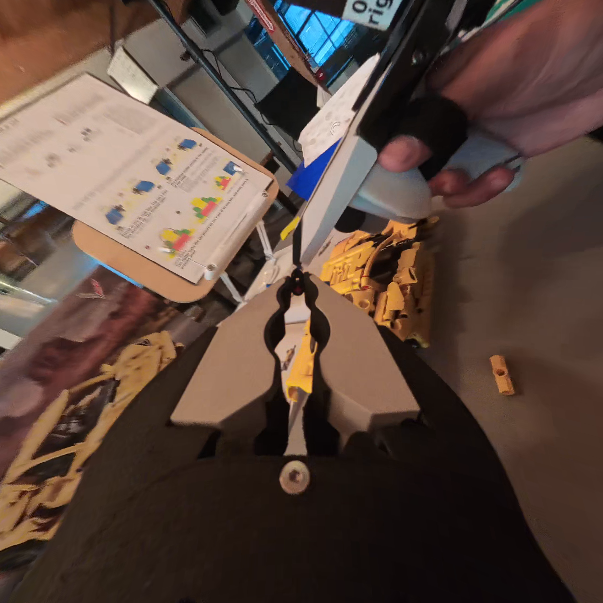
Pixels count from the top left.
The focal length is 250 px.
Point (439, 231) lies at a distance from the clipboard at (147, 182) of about 19.4 inches.
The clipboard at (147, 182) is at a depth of 18.3 inches.
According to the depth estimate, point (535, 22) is 4.3 inches from the camera.
